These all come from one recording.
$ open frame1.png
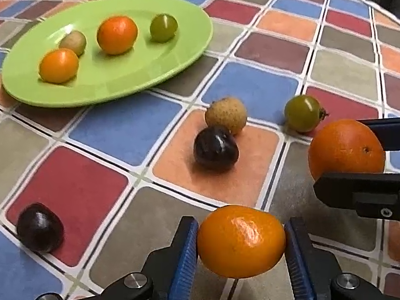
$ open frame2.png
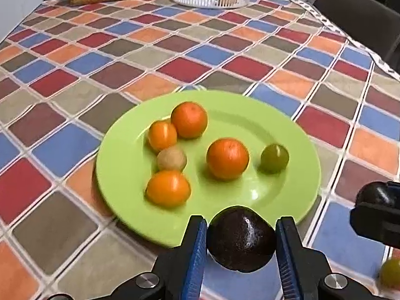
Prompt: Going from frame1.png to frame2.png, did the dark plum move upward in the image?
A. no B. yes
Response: A.

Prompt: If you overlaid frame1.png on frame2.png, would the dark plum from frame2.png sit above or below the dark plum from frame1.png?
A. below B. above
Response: A.

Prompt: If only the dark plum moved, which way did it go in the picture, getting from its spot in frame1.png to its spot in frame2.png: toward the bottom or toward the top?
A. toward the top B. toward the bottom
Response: B.

